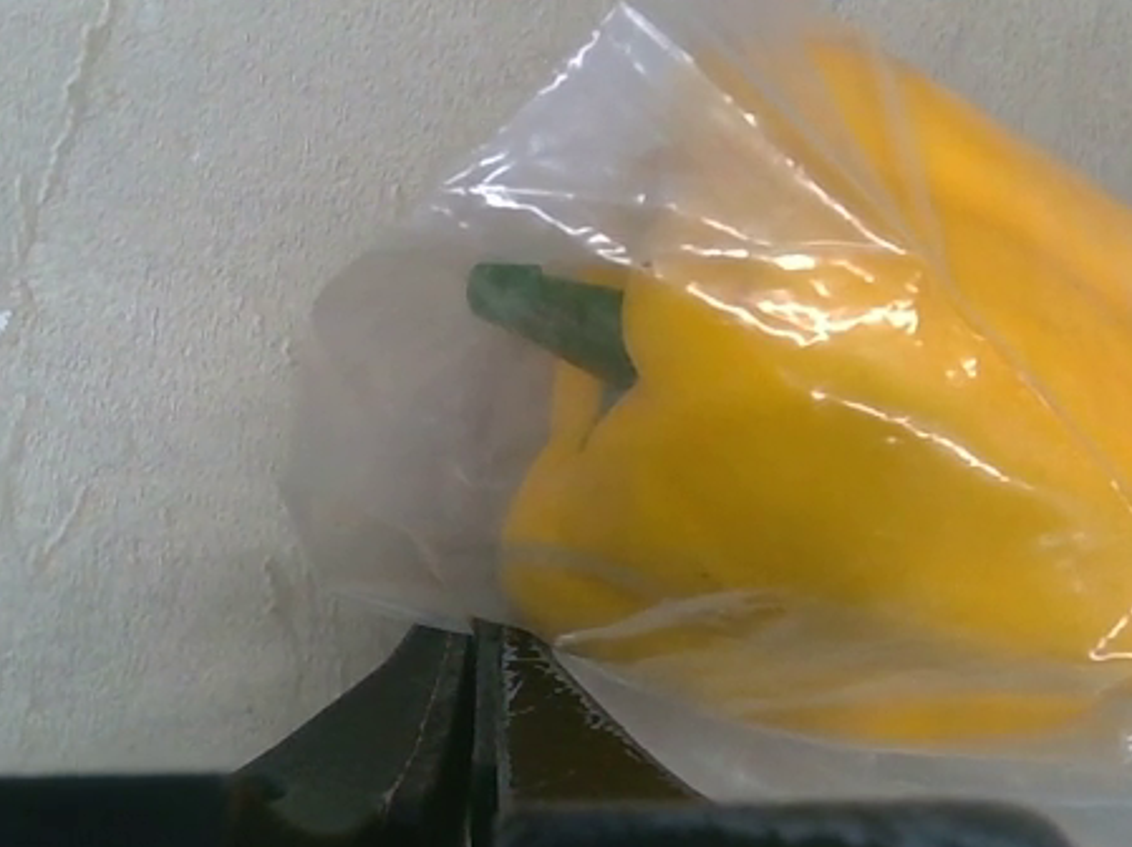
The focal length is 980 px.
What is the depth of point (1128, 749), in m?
0.182
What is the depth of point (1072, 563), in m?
0.152
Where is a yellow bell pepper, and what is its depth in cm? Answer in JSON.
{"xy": [929, 452], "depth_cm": 14.2}
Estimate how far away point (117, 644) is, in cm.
14.2
